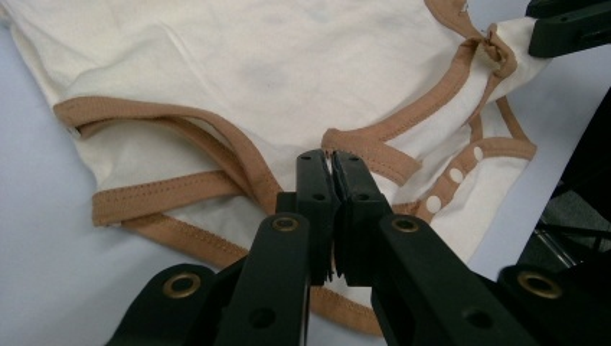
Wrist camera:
<question>Of the spot at column 30, row 176 and the spot at column 494, row 153, is the latter farther from the camera?</question>
<answer>Yes</answer>
<question>Of the spot at column 270, row 284 and the spot at column 287, row 205, is the latter farther from the camera?</question>
<answer>Yes</answer>
<question>Of the spot at column 588, row 81 and the spot at column 430, row 185, is the latter farther from the camera?</question>
<answer>No</answer>
<question>How far away does the spot at column 270, row 127 sit from the point where this was shot?</question>
<answer>0.152 m</answer>
<question>How far do you reckon the spot at column 588, row 81 is from the spot at column 430, row 185?</question>
<answer>0.262 m</answer>
<question>Length of the straight line joining the spot at column 30, row 176 and the spot at column 494, row 153?</question>
<answer>0.233 m</answer>
<question>What's the straight distance from the spot at column 287, row 205 over to the spot at column 270, row 127?</question>
<answer>0.070 m</answer>
